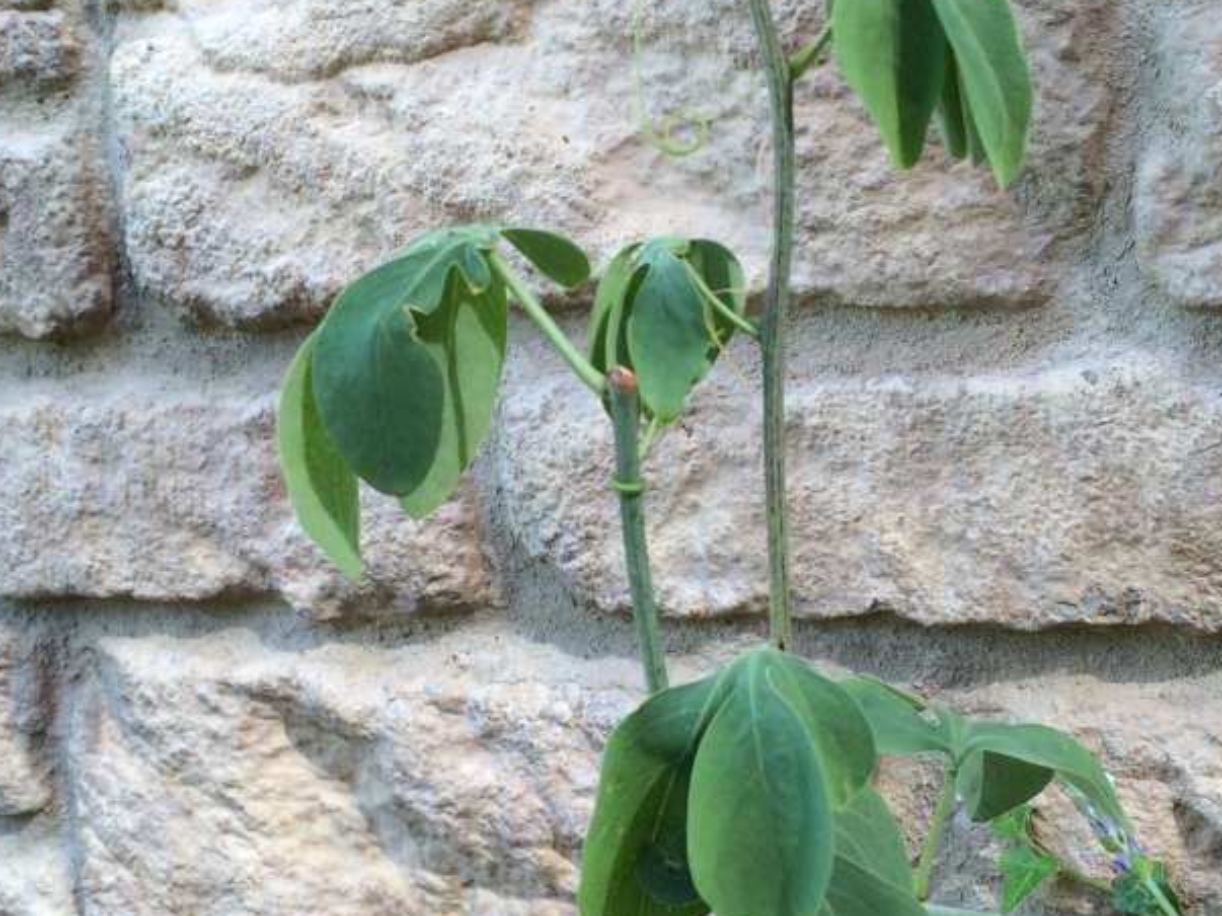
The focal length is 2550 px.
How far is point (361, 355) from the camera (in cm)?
64.2
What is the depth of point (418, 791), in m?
0.992
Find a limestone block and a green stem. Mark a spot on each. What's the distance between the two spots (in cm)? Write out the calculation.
Limestone block: pixel (665, 53), depth ≈ 89.9 cm
Green stem: pixel (637, 523), depth ≈ 68.9 cm
Difference across the image ≈ 16.4 cm
Depth difference = 89.9 − 68.9 = 21.0 cm
Distance = √(difference across the image² + depth difference²) = √(16.4² + 21.0²) = 26.6 cm
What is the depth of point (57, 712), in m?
1.080
